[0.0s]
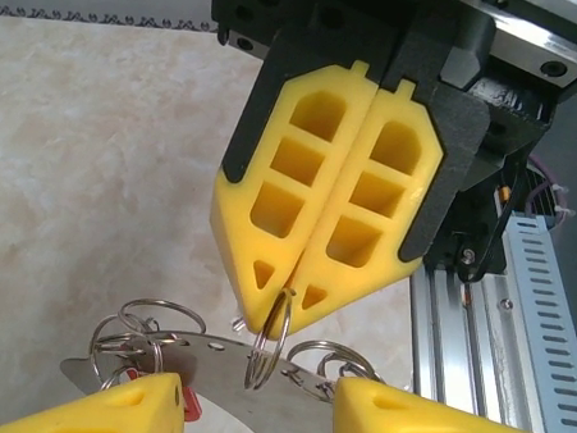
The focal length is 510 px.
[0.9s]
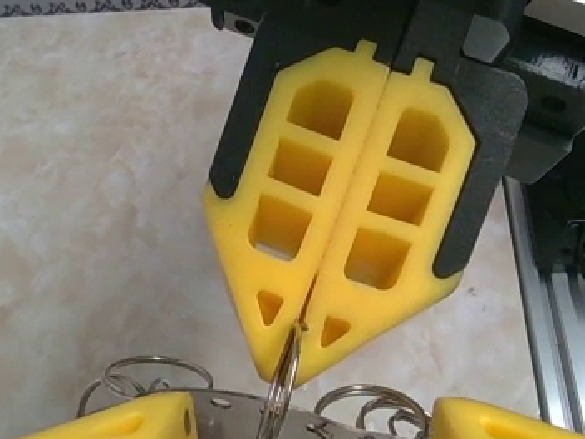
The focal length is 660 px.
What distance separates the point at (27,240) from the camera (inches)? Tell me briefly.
Approximately 20.2 inches.
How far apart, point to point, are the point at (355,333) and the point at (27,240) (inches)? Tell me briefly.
That's roughly 17.6 inches.
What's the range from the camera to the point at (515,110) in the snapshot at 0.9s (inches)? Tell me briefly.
Looks like 4.7 inches.
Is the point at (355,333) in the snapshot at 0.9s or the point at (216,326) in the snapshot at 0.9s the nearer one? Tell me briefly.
Closer: the point at (355,333) in the snapshot at 0.9s
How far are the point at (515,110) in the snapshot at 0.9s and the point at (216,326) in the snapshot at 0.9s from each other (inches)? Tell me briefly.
It comes to 13.7 inches.
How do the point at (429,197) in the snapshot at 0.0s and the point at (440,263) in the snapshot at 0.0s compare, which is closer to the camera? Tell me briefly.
The point at (429,197) in the snapshot at 0.0s is nearer.
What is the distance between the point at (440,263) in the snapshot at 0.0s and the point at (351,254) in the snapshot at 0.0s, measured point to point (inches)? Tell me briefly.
Just about 13.9 inches.
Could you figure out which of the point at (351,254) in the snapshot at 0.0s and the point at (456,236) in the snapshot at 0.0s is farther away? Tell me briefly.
The point at (456,236) in the snapshot at 0.0s is farther.
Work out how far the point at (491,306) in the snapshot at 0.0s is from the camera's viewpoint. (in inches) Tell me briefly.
I'd say 17.1 inches.
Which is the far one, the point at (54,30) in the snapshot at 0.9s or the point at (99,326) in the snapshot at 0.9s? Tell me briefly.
The point at (54,30) in the snapshot at 0.9s, it's more distant.
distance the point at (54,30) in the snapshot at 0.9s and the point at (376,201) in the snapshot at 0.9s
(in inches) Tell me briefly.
The distance is about 26.3 inches.
